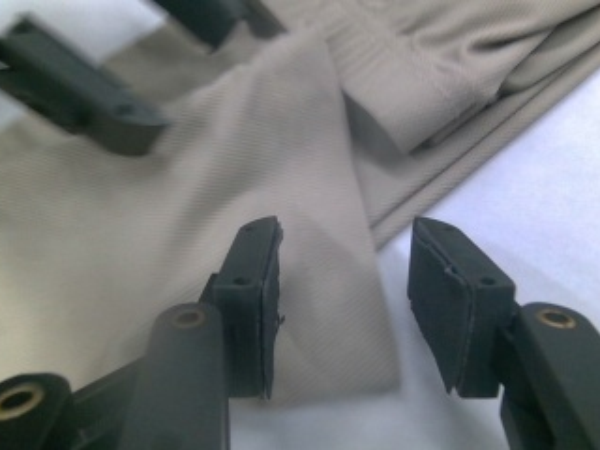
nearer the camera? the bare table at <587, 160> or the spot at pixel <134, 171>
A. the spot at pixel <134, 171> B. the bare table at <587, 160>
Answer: B.
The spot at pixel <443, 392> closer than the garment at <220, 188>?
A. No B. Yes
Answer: B.
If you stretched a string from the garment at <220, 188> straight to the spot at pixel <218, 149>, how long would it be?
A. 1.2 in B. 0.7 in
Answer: B.
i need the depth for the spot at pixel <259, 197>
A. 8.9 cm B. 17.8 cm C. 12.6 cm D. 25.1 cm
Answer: C.
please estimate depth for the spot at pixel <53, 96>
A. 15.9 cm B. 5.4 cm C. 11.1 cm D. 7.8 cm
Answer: C.
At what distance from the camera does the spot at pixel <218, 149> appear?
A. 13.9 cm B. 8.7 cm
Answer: A.
